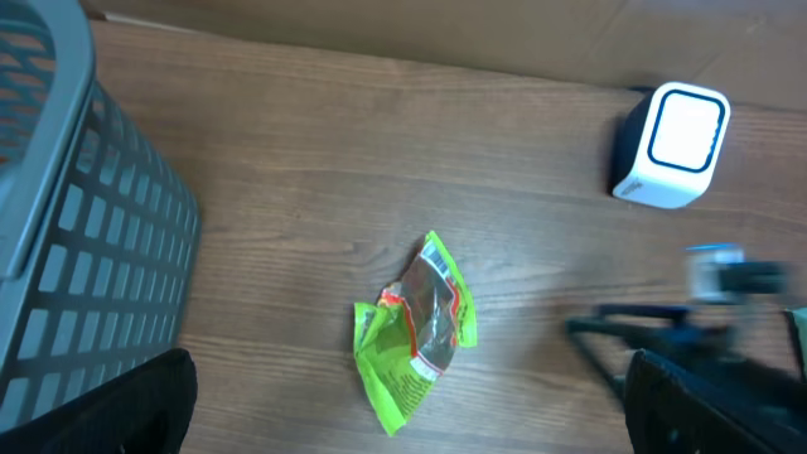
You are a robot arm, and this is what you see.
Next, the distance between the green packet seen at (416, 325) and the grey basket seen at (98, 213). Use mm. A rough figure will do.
275
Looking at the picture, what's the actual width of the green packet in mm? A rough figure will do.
102
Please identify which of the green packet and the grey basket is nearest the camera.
grey basket
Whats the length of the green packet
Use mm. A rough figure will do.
145
